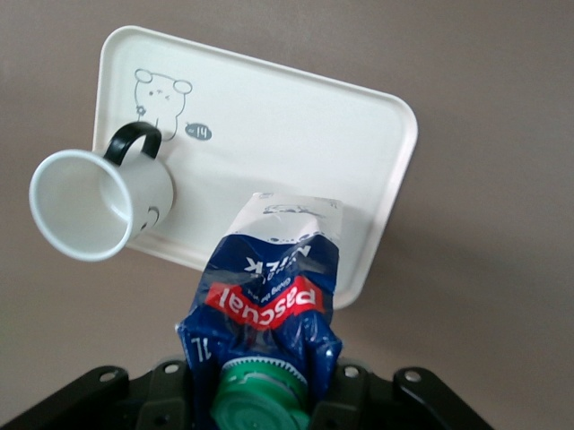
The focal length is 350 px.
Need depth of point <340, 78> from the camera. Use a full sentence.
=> Measured from the camera, point <340, 78> is 315mm away.
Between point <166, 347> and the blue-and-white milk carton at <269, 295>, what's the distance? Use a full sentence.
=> Going straight from point <166, 347> to the blue-and-white milk carton at <269, 295> covers 362mm.
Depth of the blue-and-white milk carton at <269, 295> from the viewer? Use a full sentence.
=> In camera coordinates, the blue-and-white milk carton at <269, 295> has a depth of 122mm.
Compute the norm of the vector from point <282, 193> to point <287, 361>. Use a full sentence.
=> From point <282, 193> to point <287, 361> it is 257mm.
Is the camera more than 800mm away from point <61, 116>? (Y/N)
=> N
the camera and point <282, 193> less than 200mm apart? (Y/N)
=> N
